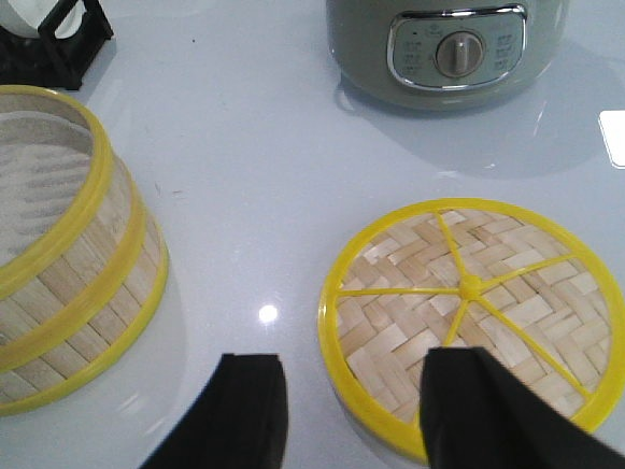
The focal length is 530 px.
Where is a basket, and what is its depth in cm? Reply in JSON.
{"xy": [84, 253], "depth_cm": 34.4}
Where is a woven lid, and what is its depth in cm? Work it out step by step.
Position in the image: (488, 274)
Endpoints: (322, 349), (621, 295)
Size in the image = √((621 - 322)² + (349 - 295)²) = 304 px
Actual size ≈ 21.8 cm
Distance from the camera = focal length · actual size / size in the image = 530 · 21.8 / 304 = 38.0 cm
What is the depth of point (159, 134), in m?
0.56
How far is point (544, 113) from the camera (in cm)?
53.4
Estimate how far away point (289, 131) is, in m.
0.55
